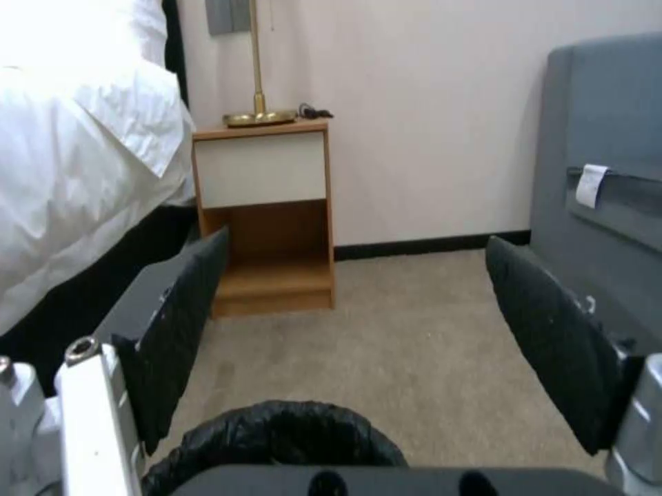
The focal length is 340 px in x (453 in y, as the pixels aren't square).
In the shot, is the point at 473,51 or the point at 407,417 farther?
the point at 473,51

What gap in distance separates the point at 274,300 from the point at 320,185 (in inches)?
12.38

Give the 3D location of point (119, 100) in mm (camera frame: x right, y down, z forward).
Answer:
(-404, -209, 633)

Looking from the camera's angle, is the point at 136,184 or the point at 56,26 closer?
the point at 136,184

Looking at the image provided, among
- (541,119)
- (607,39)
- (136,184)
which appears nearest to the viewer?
(136,184)

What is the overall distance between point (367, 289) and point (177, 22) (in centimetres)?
96.4

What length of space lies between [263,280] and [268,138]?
0.356 m

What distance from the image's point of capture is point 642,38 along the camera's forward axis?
1088mm

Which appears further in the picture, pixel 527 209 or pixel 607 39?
pixel 527 209

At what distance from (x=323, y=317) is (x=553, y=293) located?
0.962m

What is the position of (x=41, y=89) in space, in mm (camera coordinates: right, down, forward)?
(-454, -186, 519)

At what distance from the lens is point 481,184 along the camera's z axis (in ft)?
4.376

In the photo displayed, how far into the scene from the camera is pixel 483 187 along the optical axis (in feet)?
4.386

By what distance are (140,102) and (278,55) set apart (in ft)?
2.178

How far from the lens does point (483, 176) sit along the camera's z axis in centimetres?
132.7

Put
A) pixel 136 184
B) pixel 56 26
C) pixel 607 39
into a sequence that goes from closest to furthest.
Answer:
pixel 136 184 < pixel 56 26 < pixel 607 39

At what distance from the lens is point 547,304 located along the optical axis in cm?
9.7

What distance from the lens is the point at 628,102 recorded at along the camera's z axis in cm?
110.6

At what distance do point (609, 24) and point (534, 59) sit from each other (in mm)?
271

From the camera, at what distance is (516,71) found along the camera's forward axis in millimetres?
1243

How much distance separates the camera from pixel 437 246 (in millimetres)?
1377

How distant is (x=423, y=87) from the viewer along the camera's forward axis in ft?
4.096

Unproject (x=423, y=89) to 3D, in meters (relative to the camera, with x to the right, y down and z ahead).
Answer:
(0.344, -0.442, 1.251)
